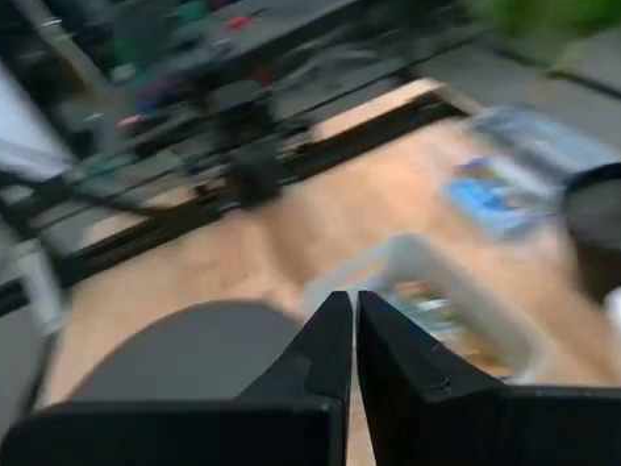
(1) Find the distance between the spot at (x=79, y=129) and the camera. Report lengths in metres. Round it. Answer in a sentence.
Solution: The depth of the spot at (x=79, y=129) is 3.78 m.
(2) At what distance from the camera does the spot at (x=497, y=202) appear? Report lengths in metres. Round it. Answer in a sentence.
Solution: The spot at (x=497, y=202) is at a depth of 0.53 m.
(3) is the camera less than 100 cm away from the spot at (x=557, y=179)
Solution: Yes
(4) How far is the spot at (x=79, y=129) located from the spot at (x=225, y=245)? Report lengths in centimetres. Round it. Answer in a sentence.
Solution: Going straight from the spot at (x=79, y=129) to the spot at (x=225, y=245) covers 377 cm.
